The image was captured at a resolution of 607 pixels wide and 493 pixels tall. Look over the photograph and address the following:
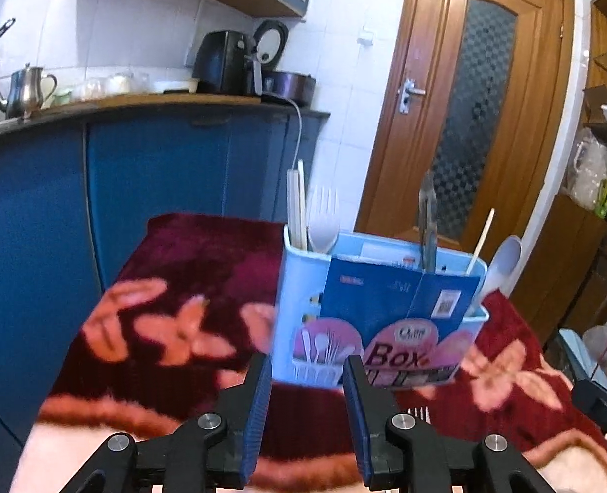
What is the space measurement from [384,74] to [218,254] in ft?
4.369

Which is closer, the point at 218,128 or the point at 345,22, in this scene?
the point at 218,128

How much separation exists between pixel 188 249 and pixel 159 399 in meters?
0.239

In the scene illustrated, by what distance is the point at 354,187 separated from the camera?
1.567 meters

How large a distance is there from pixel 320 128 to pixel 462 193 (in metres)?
0.780

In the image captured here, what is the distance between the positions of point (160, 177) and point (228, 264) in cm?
41.1

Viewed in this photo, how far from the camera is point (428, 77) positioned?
47.15 inches

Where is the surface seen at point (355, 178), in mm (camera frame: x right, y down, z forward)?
(263, -356, 1547)

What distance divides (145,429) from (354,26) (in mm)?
1684

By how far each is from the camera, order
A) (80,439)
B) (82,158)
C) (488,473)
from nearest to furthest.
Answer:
(488,473) → (80,439) → (82,158)

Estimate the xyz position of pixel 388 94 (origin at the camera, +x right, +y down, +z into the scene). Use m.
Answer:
(0.396, -0.735, 1.306)

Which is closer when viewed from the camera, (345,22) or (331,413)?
(331,413)

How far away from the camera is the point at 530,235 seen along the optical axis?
1.242m

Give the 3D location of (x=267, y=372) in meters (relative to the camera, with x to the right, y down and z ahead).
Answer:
(-0.014, 0.046, 0.107)

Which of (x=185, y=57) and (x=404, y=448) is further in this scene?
(x=185, y=57)

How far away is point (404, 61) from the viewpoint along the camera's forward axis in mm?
1212

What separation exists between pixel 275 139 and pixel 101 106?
76.3cm

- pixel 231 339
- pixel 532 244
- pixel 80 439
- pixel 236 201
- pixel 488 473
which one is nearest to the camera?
pixel 488 473

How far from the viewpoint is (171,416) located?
18.5cm

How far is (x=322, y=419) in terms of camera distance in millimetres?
208

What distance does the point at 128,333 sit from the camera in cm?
25.9

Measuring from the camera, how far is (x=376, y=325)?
211mm

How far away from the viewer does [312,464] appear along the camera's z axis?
0.170m
